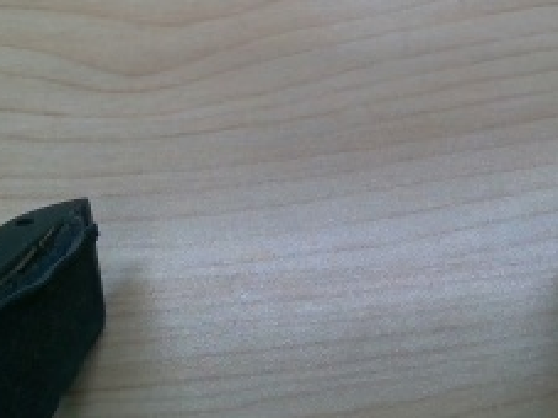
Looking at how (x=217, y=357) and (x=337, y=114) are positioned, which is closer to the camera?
(x=217, y=357)

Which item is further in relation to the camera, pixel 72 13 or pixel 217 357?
pixel 72 13

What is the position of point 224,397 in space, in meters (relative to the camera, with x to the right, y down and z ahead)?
(-0.009, 0.033, 0.095)

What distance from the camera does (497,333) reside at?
97 millimetres

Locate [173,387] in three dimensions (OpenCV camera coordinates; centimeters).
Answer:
(-1.9, 3.2, 9.7)

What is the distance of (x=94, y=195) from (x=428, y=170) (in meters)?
0.071

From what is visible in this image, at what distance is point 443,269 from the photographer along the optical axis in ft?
0.338

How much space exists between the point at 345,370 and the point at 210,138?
0.057 metres

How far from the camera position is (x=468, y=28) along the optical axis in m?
0.130

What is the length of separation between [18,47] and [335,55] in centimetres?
7.8

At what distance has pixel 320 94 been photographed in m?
0.123

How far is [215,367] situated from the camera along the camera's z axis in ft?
0.320

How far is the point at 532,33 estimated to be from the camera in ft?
0.419

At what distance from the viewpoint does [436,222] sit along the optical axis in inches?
4.23

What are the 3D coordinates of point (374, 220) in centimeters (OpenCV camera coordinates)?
(2.0, 0.2, 10.8)

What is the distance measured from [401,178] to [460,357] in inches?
1.51

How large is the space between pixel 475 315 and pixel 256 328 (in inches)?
1.62

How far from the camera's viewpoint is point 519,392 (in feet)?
0.302

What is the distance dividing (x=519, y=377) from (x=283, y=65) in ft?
0.277

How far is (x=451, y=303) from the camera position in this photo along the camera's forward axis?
0.327ft
